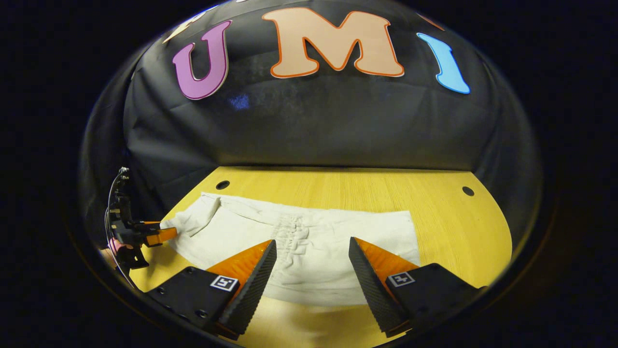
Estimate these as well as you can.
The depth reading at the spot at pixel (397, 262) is 9 centimeters.
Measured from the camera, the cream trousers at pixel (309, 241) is 26 centimeters away.
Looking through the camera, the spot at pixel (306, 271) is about 21 centimeters away.
